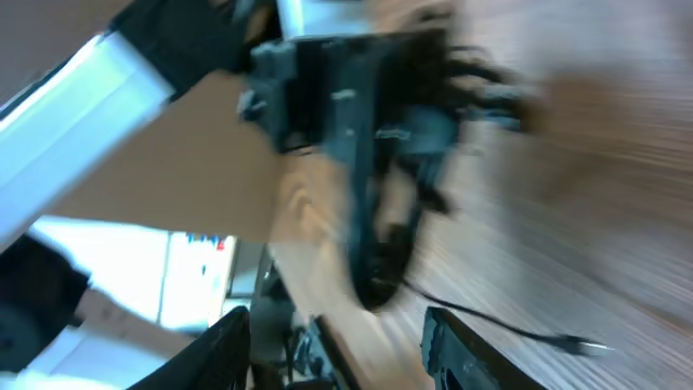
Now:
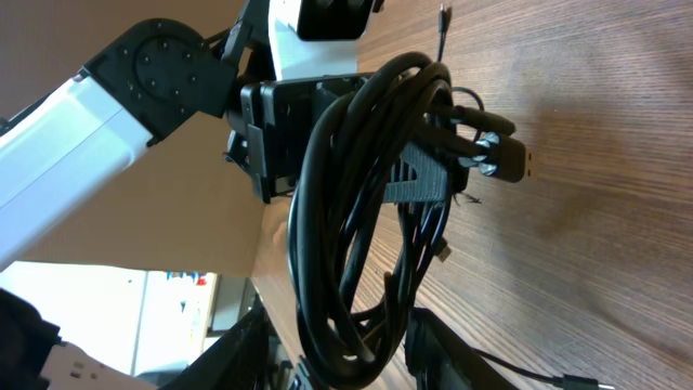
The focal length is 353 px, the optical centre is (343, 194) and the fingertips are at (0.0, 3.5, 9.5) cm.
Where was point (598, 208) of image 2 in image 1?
[602, 174]
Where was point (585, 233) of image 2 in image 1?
[587, 199]
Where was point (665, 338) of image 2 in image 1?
[658, 301]
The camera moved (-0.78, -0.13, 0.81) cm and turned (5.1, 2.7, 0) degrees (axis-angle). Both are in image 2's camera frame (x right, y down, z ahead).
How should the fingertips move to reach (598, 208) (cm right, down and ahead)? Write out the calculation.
Match in image 1: (602, 174)
Lens distortion: small
Without the rotation = (602, 174) rotated by (-5.1, -2.7, 0) degrees = (577, 206)
Parallax in x = 577 - 598 = -21 px
Pixels from centre = 577 - 343 = 234 px
Depth = (focal length * move right - pixels from centre * move ahead) / parallax = (353 * (-0.78) - 234 * 0.81) / (-21) = (-275.34 - 189.54) / (-21) = -464.88 / (-21) = 22.1 cm
Right of the camera: about 16.2 cm
Down from the camera: about 0.9 cm
Offset = (right, down, depth) - fingertips = (16.2, 0.9, 22.1) - (0.0, 3.5, 9.5) = (16.2, -2.6, 12.6) cm
Would closing now pinch that exact spot? no
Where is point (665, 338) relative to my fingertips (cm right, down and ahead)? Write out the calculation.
Match in image 1: (658, 301)
Lens distortion: small
Without the rotation = (658, 301) rotated by (-5.1, -2.7, 0) degrees = (638, 331)
Parallax in x = 638 - 665 = -27 px
Pixels from centre = 638 - 343 = 295 px
Depth = (focal length * move right - pixels from centre * move ahead) / parallax = (353 * (-0.78) - 295 * 0.81) / (-27) = (-275.34 - 238.95) / (-27) = -514.29 / (-27) = 19.0 cm
Right of the camera: about 17.6 cm
Down from the camera: about 7.9 cm
Offset = (right, down, depth) - fingertips = (17.6, 7.9, 19.0) - (0.0, 3.5, 9.5) = (17.6, 4.4, 9.5) cm
Would closing now pinch that exact spot? no
